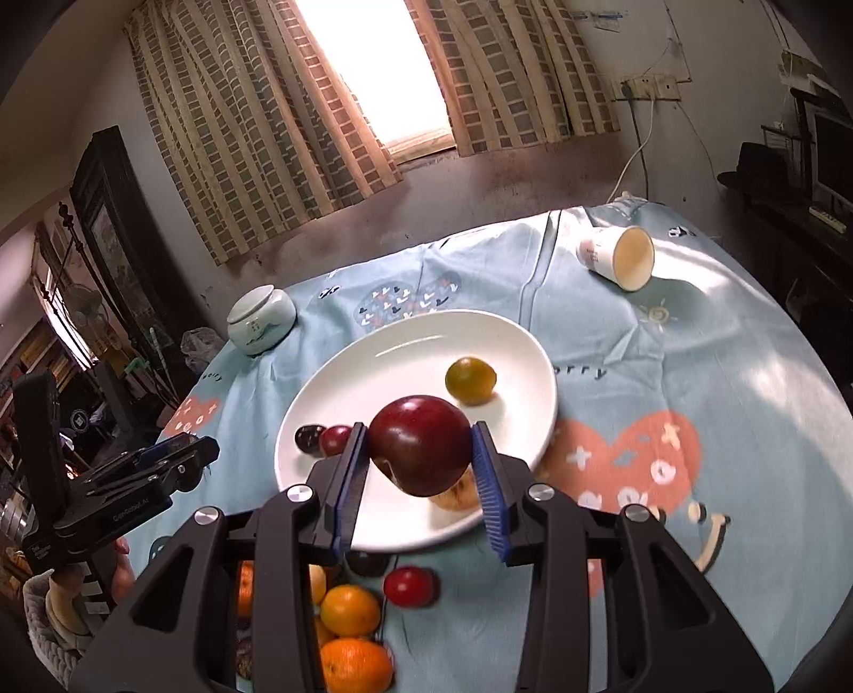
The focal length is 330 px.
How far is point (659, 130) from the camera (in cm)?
63.8
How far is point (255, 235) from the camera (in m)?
1.078
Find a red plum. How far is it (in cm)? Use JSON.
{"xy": [420, 443], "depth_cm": 11.0}
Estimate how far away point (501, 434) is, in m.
0.242
